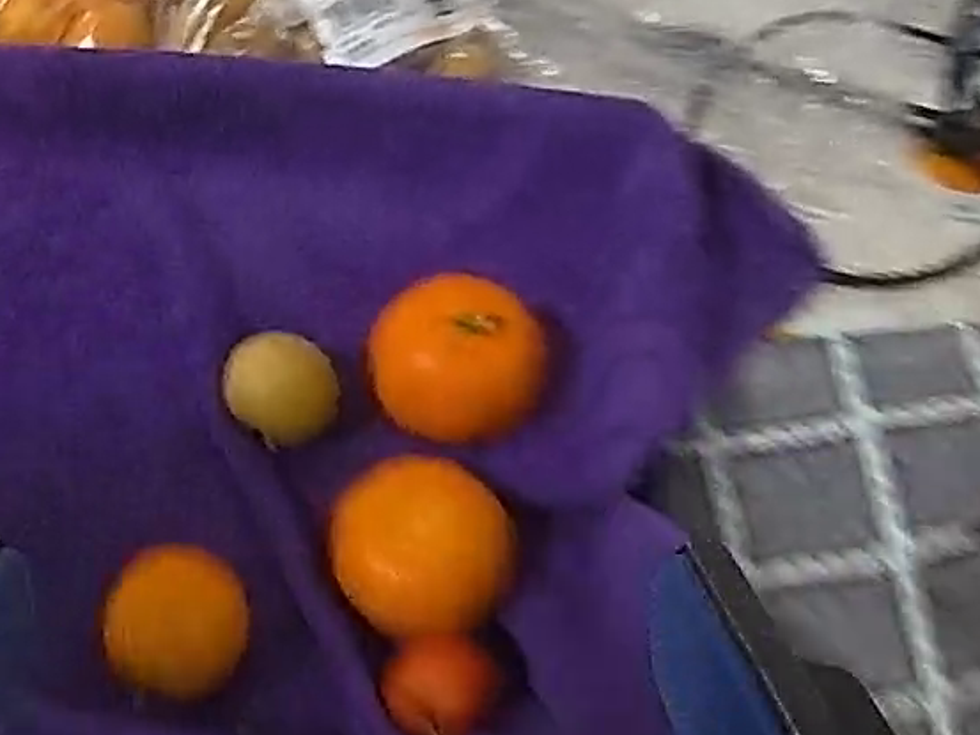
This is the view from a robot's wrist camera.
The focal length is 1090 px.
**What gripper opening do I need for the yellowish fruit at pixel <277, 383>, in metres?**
0.028 metres

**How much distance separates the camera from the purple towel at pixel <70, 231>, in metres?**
0.329 metres

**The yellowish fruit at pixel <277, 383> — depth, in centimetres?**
26.5 centimetres

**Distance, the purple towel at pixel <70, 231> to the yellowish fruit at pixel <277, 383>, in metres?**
0.101 metres

